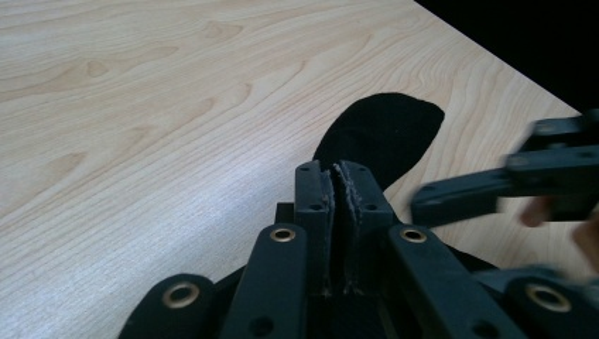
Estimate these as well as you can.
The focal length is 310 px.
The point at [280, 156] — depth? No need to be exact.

Approximately 0.20 meters

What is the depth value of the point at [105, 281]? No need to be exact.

Approximately 0.13 meters

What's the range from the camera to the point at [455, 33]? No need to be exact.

Approximately 0.41 meters

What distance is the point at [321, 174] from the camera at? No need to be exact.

Approximately 0.10 meters

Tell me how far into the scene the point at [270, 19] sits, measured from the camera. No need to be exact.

Approximately 0.29 meters

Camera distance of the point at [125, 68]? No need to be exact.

Approximately 0.20 meters

